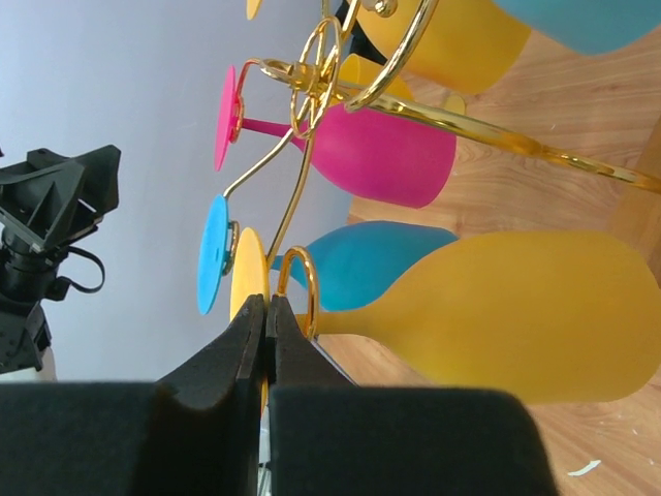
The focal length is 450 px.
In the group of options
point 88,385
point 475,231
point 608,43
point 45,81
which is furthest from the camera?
point 45,81

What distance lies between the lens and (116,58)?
2.340ft

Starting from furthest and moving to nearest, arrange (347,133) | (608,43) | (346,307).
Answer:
(347,133) → (346,307) → (608,43)

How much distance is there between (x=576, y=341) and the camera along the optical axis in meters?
0.168

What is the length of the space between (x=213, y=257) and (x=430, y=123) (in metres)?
0.147

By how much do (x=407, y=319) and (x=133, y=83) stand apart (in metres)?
0.750

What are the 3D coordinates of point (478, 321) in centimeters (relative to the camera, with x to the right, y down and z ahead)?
(5.1, 2.6, 15.9)

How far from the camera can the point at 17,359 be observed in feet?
1.424

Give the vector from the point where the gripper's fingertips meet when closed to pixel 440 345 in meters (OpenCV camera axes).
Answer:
(0.058, 0.015, 0.010)

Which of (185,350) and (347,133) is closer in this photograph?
(347,133)

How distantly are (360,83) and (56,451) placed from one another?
0.559 metres

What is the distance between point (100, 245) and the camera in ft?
2.495

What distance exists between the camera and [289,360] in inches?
3.43

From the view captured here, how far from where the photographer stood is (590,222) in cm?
42.8

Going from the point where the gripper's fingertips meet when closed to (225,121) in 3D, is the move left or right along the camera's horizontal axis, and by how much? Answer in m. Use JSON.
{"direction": "left", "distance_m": 0.052}

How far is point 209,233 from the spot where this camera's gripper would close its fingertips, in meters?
0.155

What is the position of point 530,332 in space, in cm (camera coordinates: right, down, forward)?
(7.0, 3.0, 16.3)

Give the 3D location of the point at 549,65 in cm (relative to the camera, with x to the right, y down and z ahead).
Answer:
(23.6, -19.8, 50.1)

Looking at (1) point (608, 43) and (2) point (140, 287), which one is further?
(2) point (140, 287)

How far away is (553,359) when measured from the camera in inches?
6.59

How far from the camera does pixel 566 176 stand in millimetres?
458

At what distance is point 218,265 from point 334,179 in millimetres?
134

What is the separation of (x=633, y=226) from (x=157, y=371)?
791 millimetres

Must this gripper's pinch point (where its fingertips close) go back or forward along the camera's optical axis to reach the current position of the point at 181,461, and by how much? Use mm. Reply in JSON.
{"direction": "back", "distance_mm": 107}

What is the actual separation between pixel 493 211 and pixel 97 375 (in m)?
0.740

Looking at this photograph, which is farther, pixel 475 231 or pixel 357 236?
pixel 475 231

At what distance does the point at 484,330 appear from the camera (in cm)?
16.0
